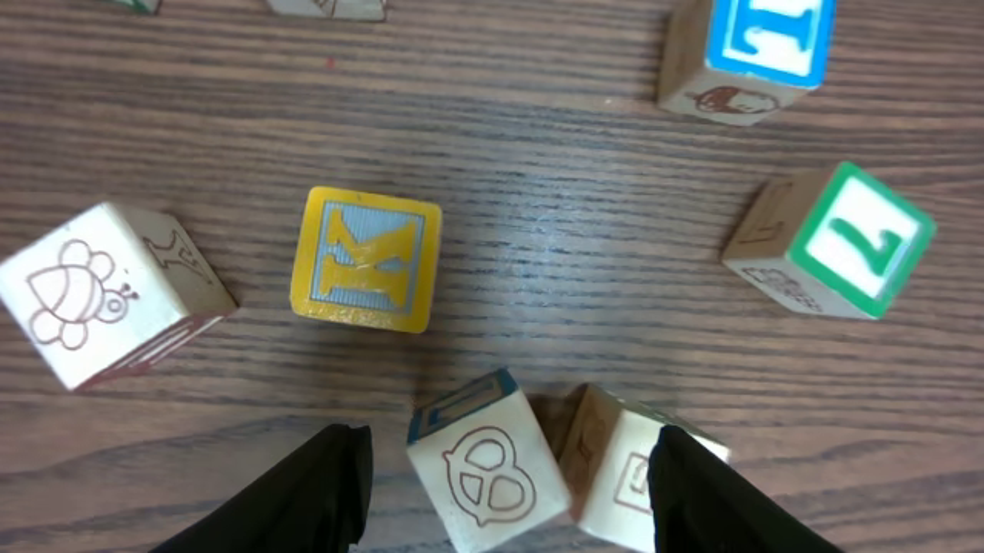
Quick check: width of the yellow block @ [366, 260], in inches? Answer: 1.2 in.
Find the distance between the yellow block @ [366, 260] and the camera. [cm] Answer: 11.1 cm.
